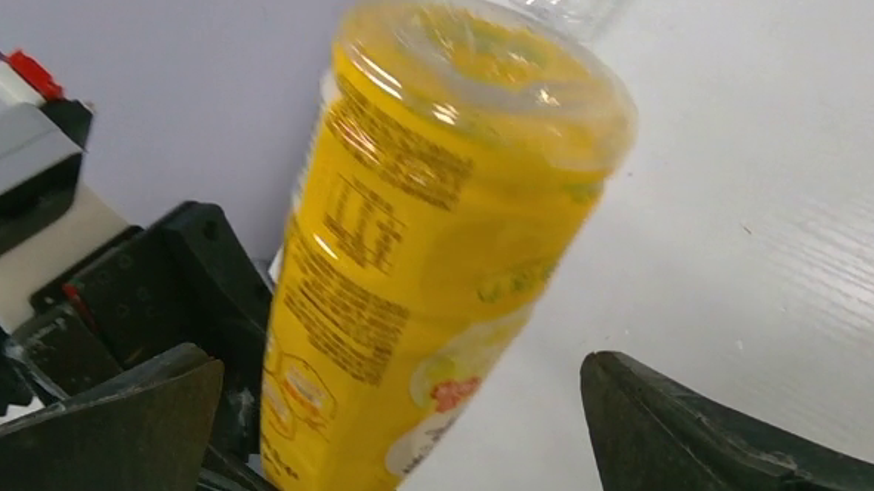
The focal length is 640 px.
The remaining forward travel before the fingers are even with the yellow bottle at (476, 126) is 7 millimetres.
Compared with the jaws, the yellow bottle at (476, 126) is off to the right.
